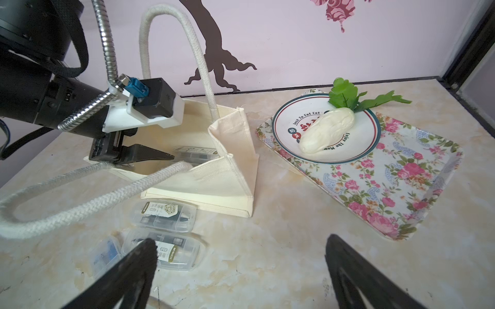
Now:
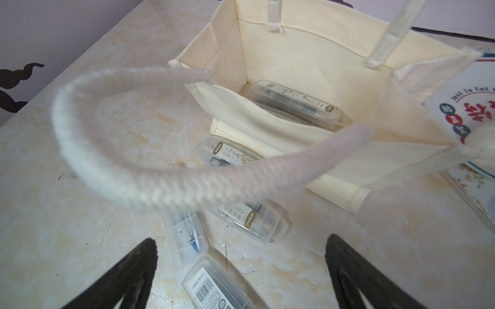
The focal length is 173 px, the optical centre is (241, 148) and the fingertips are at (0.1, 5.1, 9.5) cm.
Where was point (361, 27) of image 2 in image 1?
[201, 107]
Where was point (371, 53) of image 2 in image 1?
[211, 117]
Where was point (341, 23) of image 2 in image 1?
[195, 107]
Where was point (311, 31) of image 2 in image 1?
[189, 113]
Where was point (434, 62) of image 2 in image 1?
[227, 117]
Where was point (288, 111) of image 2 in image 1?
[192, 161]
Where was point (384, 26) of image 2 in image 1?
[207, 105]
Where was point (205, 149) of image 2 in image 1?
[136, 212]
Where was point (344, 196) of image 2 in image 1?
[241, 207]
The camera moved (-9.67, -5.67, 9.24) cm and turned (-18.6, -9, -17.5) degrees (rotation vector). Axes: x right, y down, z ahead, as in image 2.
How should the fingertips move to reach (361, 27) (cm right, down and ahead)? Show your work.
In image 1: (201, 107)
Lens distortion: small
Without the rotation = (201, 107) rotated by (18.6, 9, 17.5) degrees = (250, 35)
Parallax in x = 250 - 361 = -111 px
Pixels from centre = 250 - 241 = 9 px
Depth = (focal length * move right - pixels from centre * move ahead) / parallax = (173 * (-9.67) - 9 * 9.24) / (-111) = (-1672.91 - 83.16) / (-111) = -1756.07 / (-111) = 15.8 cm
Right of the camera ≈ 11.0 cm
Down from the camera ≈ -10.4 cm
Offset = (right, down, depth) - fingertips = (11.0, -10.4, 15.8) - (0.1, 5.1, 9.5) = (10.9, -15.5, 6.3) cm
Between the fingers? no
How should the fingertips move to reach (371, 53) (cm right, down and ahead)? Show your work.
In image 1: (211, 117)
Lens distortion: small
Without the rotation = (211, 117) rotated by (18.6, 9, 17.5) degrees = (257, 50)
Parallax in x = 257 - 371 = -114 px
Pixels from centre = 257 - 241 = 16 px
Depth = (focal length * move right - pixels from centre * move ahead) / parallax = (173 * (-9.67) - 16 * 9.24) / (-114) = (-1672.91 - 147.84) / (-114) = -1820.75 / (-114) = 16.0 cm
Right of the camera ≈ 12.0 cm
Down from the camera ≈ -8.2 cm
Offset = (right, down, depth) - fingertips = (12.0, -8.2, 16.0) - (0.1, 5.1, 9.5) = (11.9, -13.3, 6.5) cm
Between the fingers? no
